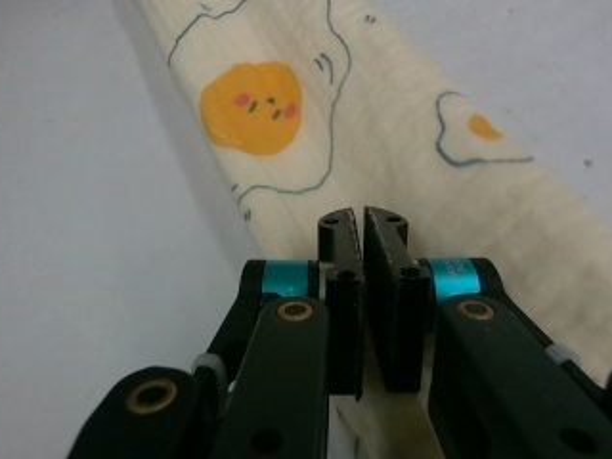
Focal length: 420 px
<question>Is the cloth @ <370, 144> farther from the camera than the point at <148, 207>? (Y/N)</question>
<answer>N</answer>
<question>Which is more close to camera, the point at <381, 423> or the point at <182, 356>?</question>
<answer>The point at <381, 423></answer>
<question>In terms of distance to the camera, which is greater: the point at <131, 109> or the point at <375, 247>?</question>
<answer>The point at <131, 109></answer>
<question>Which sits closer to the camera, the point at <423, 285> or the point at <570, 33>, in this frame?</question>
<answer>The point at <423, 285></answer>
